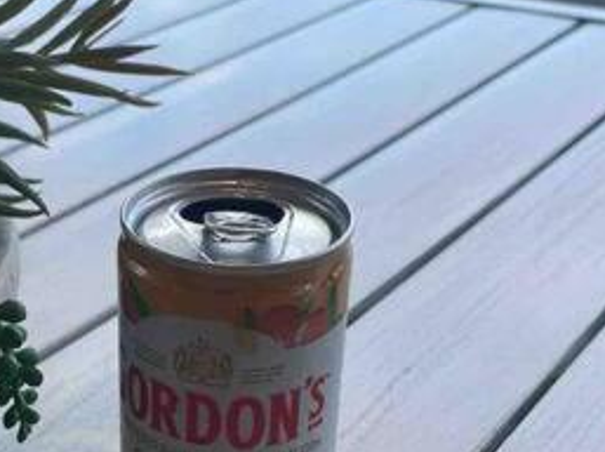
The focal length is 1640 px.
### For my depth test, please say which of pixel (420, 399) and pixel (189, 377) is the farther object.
pixel (420, 399)

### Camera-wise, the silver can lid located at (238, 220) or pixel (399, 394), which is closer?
the silver can lid located at (238, 220)

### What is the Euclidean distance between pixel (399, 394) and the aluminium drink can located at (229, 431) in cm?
20.7 centimeters

